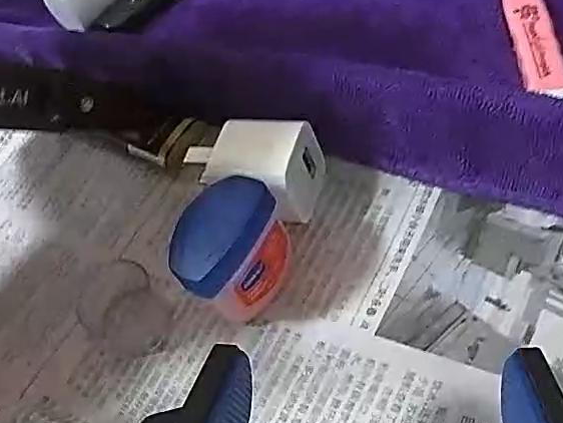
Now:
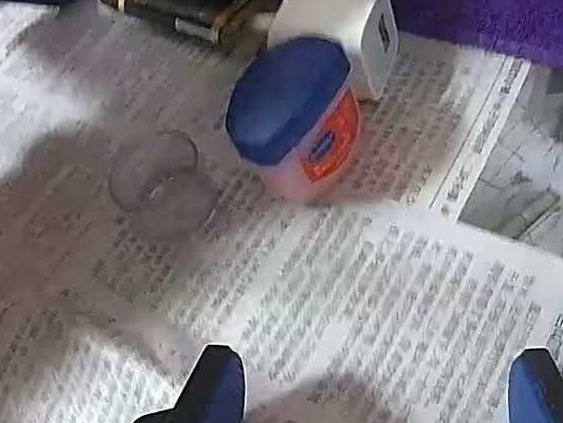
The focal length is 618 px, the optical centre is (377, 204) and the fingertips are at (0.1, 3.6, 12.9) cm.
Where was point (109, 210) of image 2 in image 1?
[79, 327]
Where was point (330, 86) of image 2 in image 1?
[257, 222]
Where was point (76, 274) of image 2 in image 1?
[53, 384]
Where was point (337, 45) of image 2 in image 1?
[262, 184]
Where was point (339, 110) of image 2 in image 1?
[268, 241]
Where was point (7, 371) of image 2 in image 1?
out of view
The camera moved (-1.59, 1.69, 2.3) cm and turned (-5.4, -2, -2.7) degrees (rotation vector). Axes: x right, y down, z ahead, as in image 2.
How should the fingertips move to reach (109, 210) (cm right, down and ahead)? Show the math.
Same point in image 1: (79, 327)
Lens distortion: too large to triangulate
Depth by eye ≈ 17.5 cm
Right of the camera ≈ -8.1 cm
Down from the camera ≈ 0.2 cm
Offset = (right, down, depth) − fingertips = (-8.1, 0.2, 17.5) − (0.1, 3.6, 12.9) = (-8.2, -3.4, 4.6) cm
Is that point where the fingertips would close? no
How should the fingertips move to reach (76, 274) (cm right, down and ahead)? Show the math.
Same point in image 1: (53, 384)
Lens distortion: too large to triangulate
Depth by eye ≈ 16.4 cm
Right of the camera ≈ -8.8 cm
Down from the camera ≈ 2.0 cm
Offset = (right, down, depth) − fingertips = (-8.8, 2.0, 16.4) − (0.1, 3.6, 12.9) = (-8.9, -1.6, 3.5) cm
Is that point where the fingertips would close? no
